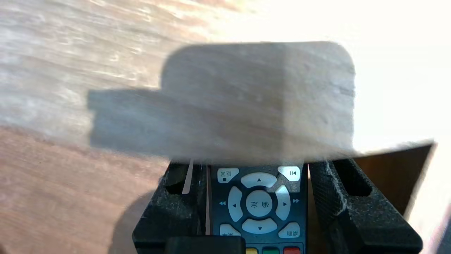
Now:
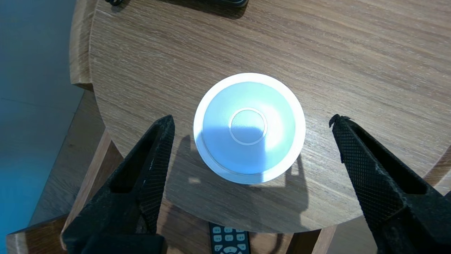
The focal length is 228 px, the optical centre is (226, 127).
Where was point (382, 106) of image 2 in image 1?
out of view
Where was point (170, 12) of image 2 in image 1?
out of view
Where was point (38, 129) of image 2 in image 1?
out of view
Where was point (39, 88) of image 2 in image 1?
out of view
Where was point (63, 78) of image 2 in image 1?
out of view
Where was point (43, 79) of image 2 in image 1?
out of view
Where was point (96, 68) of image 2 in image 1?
out of view
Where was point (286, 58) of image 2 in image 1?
out of view
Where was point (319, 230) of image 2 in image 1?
[421, 150]
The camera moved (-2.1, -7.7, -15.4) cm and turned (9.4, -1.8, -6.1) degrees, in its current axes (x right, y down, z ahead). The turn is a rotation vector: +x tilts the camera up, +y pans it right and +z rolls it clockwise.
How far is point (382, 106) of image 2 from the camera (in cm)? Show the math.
Same point in image 1: out of view, so can't triangulate
Depth ~ 19.9 cm
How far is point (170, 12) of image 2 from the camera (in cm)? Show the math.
Same point in image 1: out of view, so can't triangulate
Depth ~ 23.5 cm
